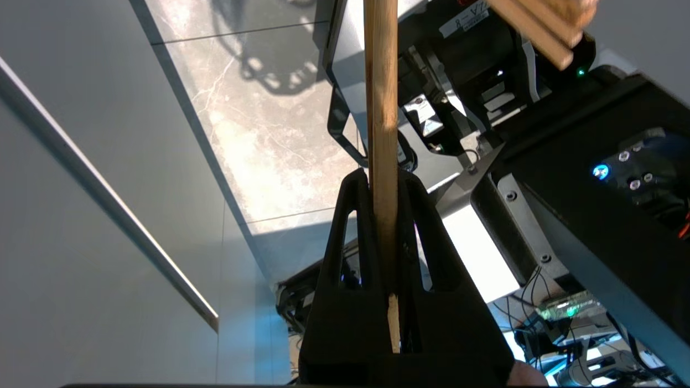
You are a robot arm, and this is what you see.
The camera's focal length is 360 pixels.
Q1. camera to the spot at pixel 526,251 distance pls
Measure in centimeters.
A1. around 39.2 cm

Q2. Tell me the distance from the viewpoint to the spot at pixel 288,53. Measure in centimeters.
A2. around 79.6 cm

Q3. Looking at this photo, what's the depth of the spot at pixel 133,323? Measure in centimeters.
A3. around 42.4 cm

Q4. Compute the depth of the spot at pixel 537,148 in camera coordinates. Measure in centimeters.
A4. around 35.2 cm

